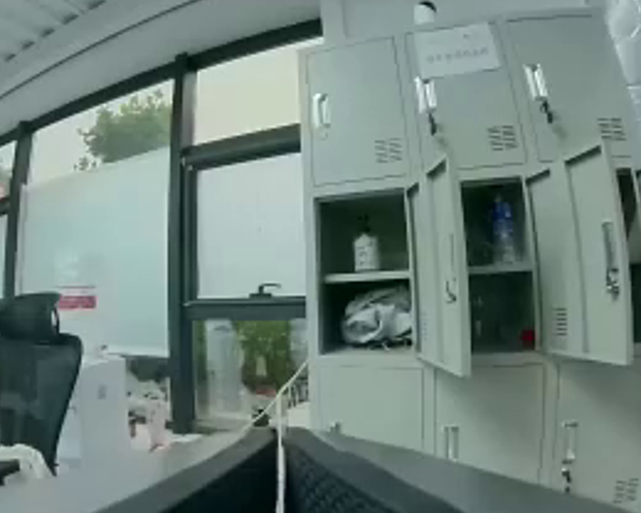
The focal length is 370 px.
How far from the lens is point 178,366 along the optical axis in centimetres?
184.2

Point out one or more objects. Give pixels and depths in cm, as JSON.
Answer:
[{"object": "open locker doors", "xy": [447, 265], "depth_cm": 72.5}]

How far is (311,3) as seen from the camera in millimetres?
1779

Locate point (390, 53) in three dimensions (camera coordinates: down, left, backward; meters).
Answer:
(-0.575, -0.208, -0.977)

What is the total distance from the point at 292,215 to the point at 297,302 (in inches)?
16.53

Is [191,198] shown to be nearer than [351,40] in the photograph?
No

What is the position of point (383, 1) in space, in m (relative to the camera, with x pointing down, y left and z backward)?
(-1.137, -0.302, -1.471)

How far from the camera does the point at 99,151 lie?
2306mm

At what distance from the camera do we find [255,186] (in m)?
1.87

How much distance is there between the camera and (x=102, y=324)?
4.838 feet

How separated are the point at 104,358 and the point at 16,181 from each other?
2156mm

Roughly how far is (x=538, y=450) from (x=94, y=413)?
5.236ft

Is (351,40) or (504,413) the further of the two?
(351,40)

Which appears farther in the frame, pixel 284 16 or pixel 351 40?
pixel 284 16

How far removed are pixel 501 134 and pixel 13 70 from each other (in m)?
3.21

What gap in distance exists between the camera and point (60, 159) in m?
2.44

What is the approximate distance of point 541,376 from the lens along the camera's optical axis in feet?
2.67

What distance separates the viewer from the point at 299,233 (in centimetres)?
179.2
